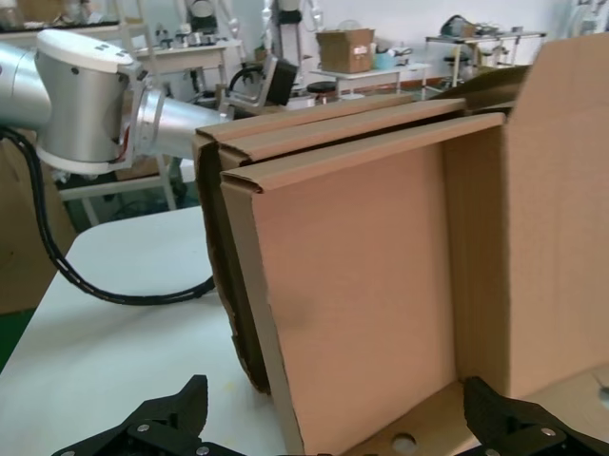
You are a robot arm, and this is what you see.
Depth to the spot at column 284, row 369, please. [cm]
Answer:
22.8
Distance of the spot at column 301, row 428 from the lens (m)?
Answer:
0.262
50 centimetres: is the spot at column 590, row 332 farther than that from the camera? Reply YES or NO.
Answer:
NO
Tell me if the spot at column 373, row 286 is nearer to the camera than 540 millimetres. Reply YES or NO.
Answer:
YES
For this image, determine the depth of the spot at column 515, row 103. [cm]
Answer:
23.9
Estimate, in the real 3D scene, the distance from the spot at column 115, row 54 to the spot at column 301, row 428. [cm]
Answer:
36.0
